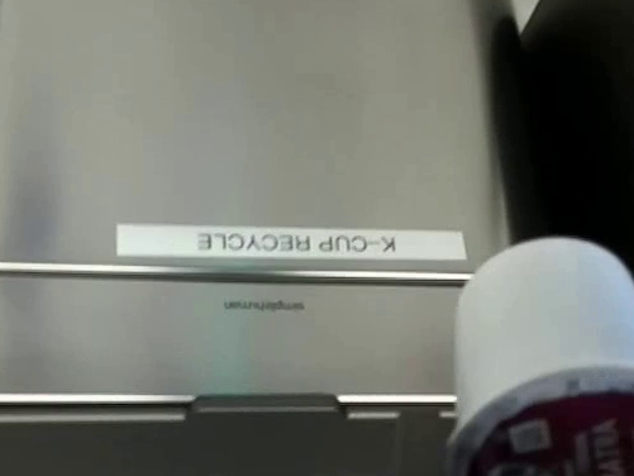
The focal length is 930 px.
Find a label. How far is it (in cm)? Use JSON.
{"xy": [289, 243], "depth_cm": 31.8}
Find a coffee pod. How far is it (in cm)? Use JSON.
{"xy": [586, 404], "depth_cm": 14.9}
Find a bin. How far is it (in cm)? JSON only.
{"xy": [233, 101], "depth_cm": 34.2}
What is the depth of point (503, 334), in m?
0.158
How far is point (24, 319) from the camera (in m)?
0.286
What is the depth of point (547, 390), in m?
0.145
